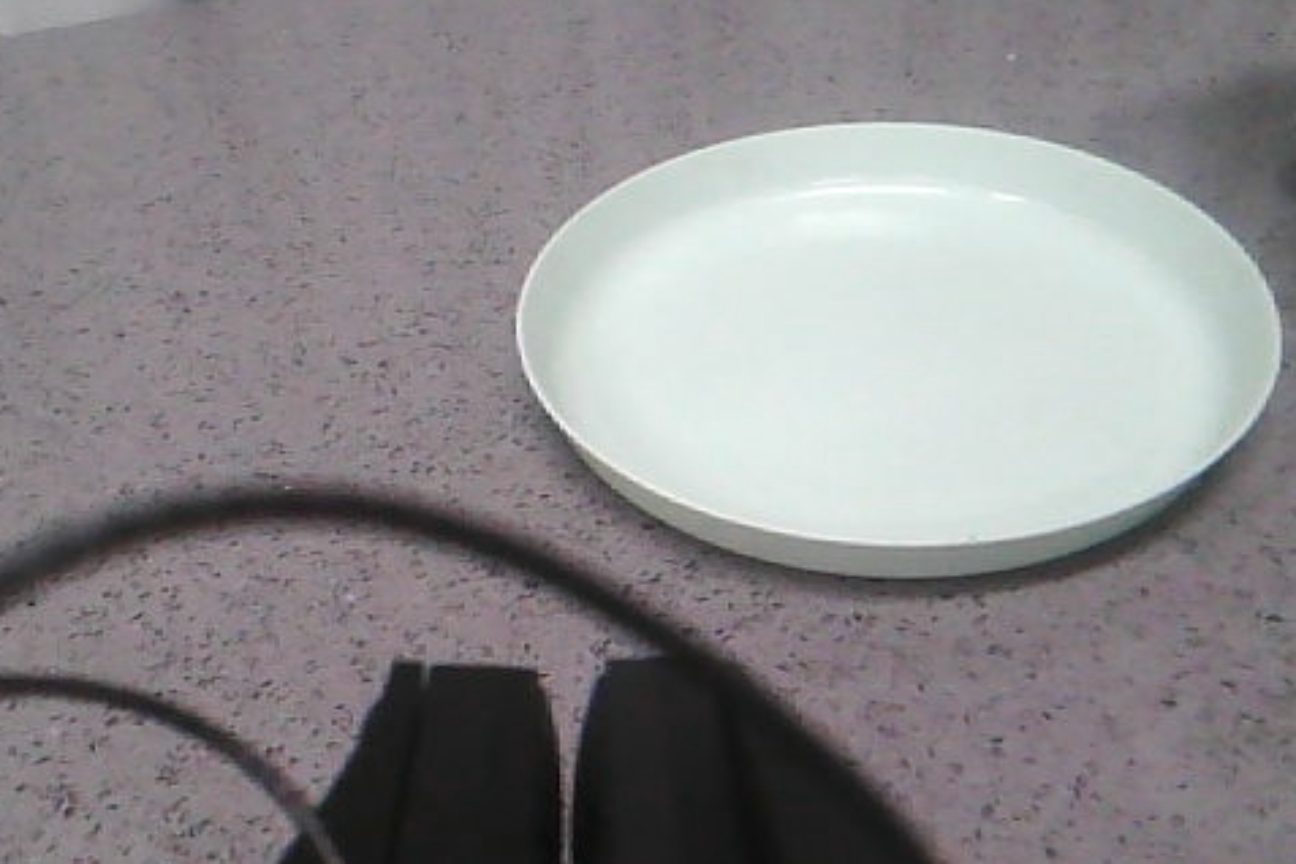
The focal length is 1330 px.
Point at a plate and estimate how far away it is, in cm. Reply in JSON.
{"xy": [849, 346], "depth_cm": 35.2}
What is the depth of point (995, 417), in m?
0.324
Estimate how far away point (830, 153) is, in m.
0.406
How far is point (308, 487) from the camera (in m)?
0.332
